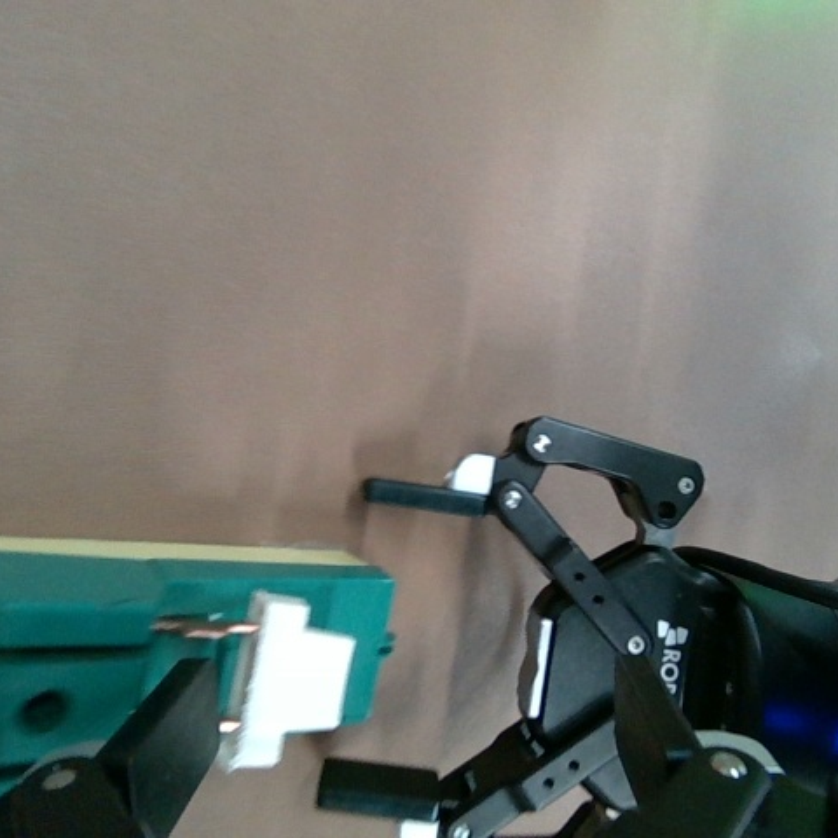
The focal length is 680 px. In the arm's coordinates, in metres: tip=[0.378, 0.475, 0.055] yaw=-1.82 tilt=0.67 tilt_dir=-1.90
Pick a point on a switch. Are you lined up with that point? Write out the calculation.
Switch: pixel (297, 673)
Spot straight below the gripper: (351, 622)
Offset right in the image ≈ -0.023 m
Offset up in the image ≈ -0.001 m
Image right, in the arm's axes = (cos(yaw), sin(yaw)) = (cos(-1.82), sin(-1.82)) = (-0.247, -0.969)
Image up, in the arm's axes = (-sin(yaw), cos(yaw)) = (0.969, -0.247)
Move = offset right × image right + offset up × image up = -0.023 × (-0.247, -0.969) + (-0.001) × (0.969, -0.247) = (0.005, 0.023) m
New position = tip + move = (0.378, 0.475) + (0.005, 0.023) = (0.383, 0.498) m
Length of the move = √(0.005² + 0.023²) = 0.024 m
Lined up (within 0.02 m)? 0.024 ≥ 0.02, so no
